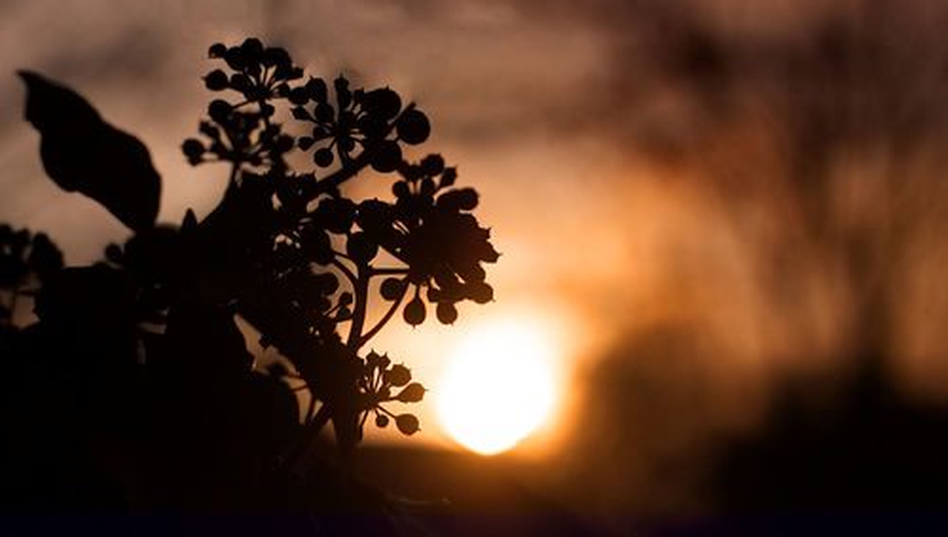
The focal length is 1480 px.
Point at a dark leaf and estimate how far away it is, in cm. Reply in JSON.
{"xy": [91, 152], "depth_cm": 40.0}
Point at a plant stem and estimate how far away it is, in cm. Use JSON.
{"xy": [359, 310], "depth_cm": 44.3}
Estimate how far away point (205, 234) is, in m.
0.398
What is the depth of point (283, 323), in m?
0.420
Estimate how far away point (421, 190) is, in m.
0.436
